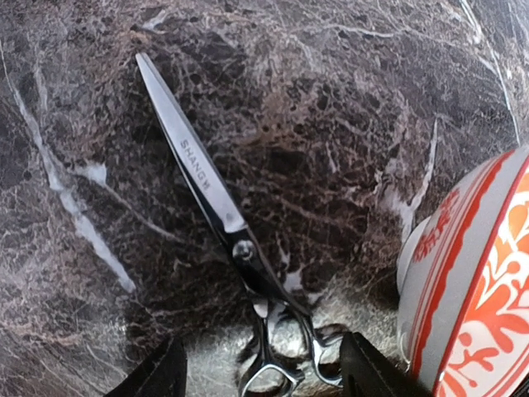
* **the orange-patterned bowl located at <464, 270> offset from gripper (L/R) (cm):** right: 4.3
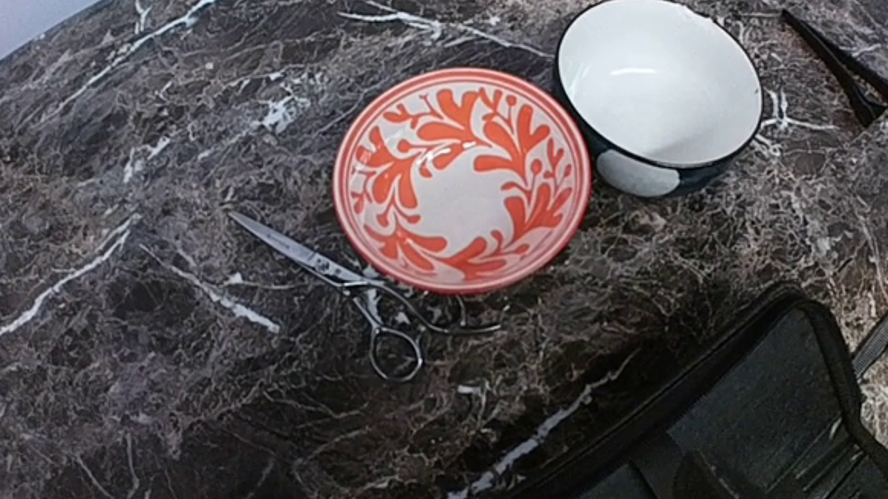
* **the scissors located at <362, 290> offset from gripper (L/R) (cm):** left: 6.4
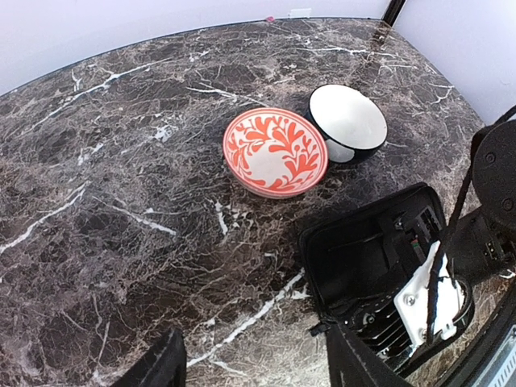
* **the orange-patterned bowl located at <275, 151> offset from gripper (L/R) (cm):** right: 2.6
